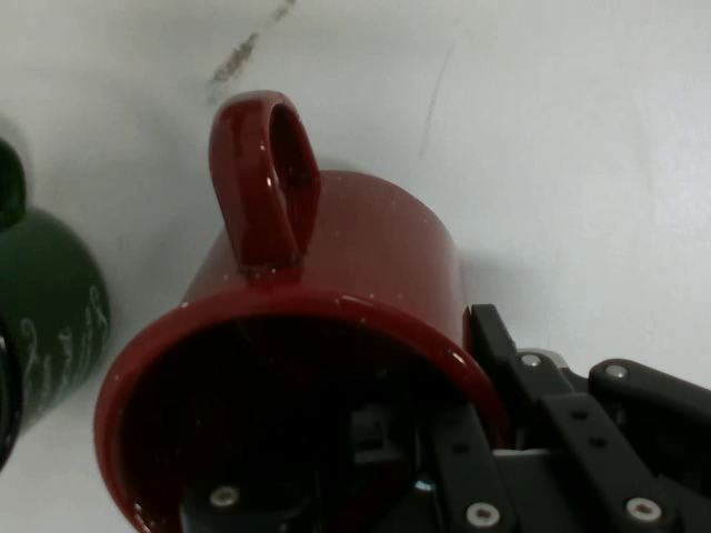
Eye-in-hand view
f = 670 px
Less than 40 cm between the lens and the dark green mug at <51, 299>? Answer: Yes.
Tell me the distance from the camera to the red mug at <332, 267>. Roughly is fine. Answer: 14 cm.
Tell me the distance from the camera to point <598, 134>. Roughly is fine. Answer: 23 cm.
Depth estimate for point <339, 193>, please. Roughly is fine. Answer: 19 cm.
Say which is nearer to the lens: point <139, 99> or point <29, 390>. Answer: Point <29, 390>.
